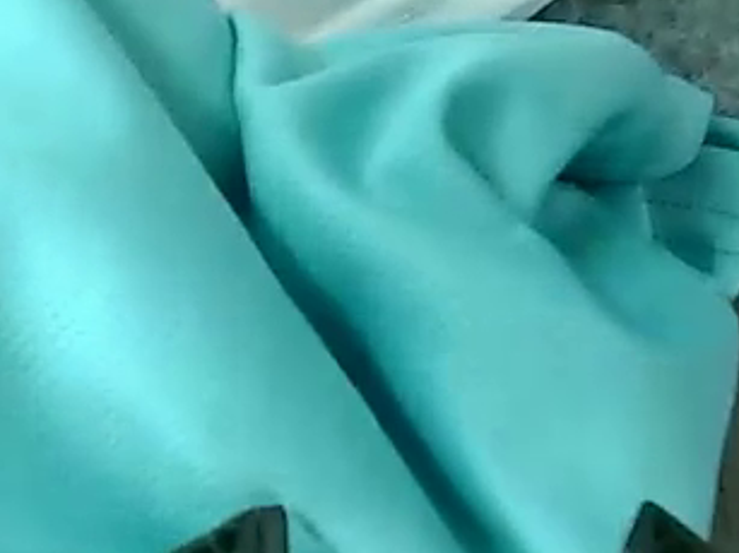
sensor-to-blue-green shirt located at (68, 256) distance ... 12.1 cm
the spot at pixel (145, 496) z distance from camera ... 12.8 cm
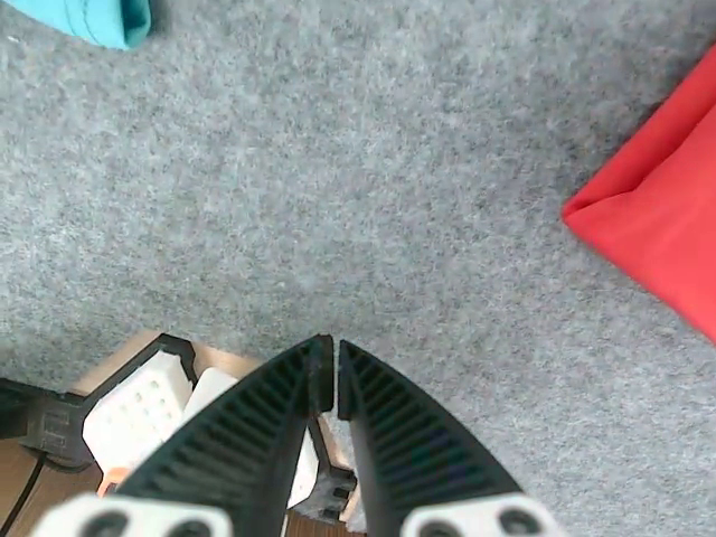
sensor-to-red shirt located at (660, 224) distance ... 17.7 cm
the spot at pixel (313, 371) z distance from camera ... 11.9 cm
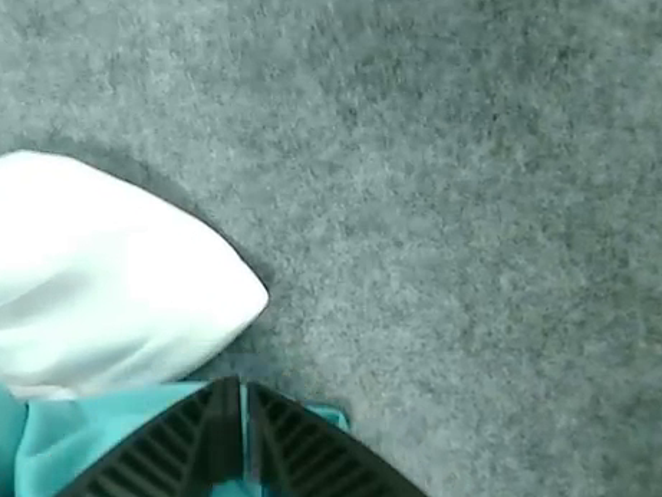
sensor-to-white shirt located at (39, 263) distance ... 21.5 cm
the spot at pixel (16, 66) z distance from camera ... 22.2 cm
